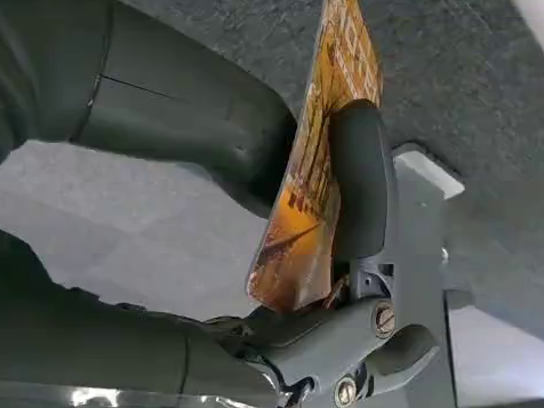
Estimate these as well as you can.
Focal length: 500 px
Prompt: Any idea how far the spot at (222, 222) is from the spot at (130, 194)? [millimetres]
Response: 317 millimetres.

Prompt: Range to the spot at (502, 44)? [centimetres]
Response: 99.2 centimetres.

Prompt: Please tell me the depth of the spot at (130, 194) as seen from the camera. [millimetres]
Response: 1638 millimetres.

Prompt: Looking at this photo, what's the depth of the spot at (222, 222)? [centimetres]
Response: 176.7 centimetres.

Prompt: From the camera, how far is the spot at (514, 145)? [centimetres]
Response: 127.5 centimetres.

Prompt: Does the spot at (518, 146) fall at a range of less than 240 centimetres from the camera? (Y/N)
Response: Y.

